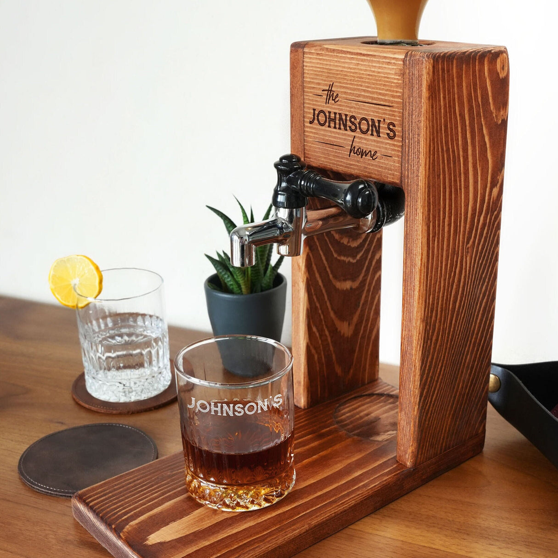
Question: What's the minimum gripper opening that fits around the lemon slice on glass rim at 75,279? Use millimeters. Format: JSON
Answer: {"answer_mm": 47}

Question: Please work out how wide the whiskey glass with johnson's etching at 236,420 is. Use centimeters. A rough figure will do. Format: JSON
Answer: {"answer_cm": 7}

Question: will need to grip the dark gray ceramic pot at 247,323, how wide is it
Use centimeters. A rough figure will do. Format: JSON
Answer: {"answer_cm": 7}

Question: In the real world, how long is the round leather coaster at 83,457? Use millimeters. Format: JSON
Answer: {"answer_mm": 104}

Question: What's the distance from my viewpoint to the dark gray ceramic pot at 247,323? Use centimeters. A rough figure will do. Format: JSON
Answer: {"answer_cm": 93}

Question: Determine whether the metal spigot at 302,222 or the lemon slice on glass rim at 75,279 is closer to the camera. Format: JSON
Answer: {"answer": "metal spigot"}

